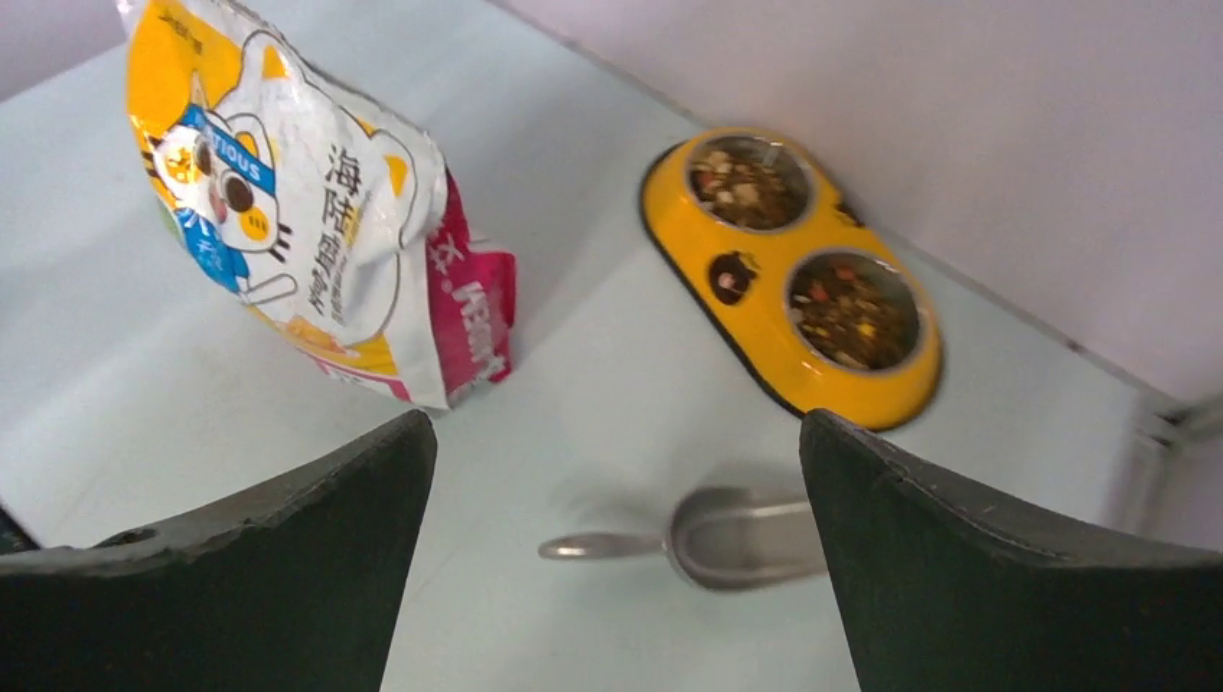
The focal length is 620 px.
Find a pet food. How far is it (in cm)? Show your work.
Pixel: (853, 309)
Edges: (796, 277), (910, 353)
Span in the image = √((910 - 796)² + (353 - 277)²) = 137 px
Physical span ≈ 12.6 cm
Distance from the camera = focal length × physical span / span in the image = 620 × 12.6 / 137 = 57.0 cm
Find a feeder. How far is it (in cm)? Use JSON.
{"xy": [765, 351], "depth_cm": 56.9}
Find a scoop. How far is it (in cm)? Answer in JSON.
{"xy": [723, 538], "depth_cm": 49.4}
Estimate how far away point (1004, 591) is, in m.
0.07
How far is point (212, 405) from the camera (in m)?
0.51
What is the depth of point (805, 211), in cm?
62.6
